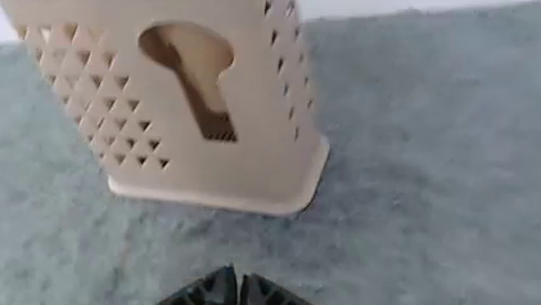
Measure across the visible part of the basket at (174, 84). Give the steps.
Actual size ≈ 14.0 cm
Edge pixels: (53, 88), (304, 41)
Size in pixels = √((304 - 53)² + (88 - 41)²) = 255 px
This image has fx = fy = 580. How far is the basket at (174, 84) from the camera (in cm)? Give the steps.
Depth = focal length × actual size / size in pixels = 580 × 14.0 / 255 = 31.8 cm
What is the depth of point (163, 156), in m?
0.34
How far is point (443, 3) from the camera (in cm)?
45.1
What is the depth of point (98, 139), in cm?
34.5
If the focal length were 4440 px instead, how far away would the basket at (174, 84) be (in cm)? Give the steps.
Depth = focal length × actual size / size in pixels = 4440 × 14.0 / 255 = 243.8 cm
